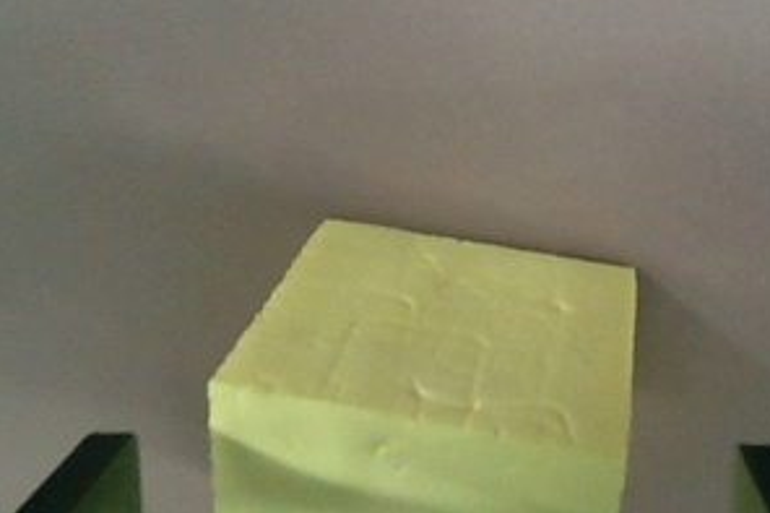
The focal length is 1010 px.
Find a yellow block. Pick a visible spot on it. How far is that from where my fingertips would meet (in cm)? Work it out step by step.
Where the fingertips would meet: pixel (439, 494), depth ≈ 16.4 cm
Yellow block: pixel (422, 407), depth ≈ 14.9 cm
Ahead = object depth - fingertip depth = 14.9 - 16.4 = -1.5 cm
Right of the fingertips ≈ -0.1 cm
Down from the fingertips ≈ -1.9 cm
Total distance = √(ahead² + right² + down²) = √((-1.5)² + (-0.1)² + (-1.9)²) = 2.4 cm
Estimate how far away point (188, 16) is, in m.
0.189
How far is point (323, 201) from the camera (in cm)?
19.9
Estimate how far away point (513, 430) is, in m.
0.147
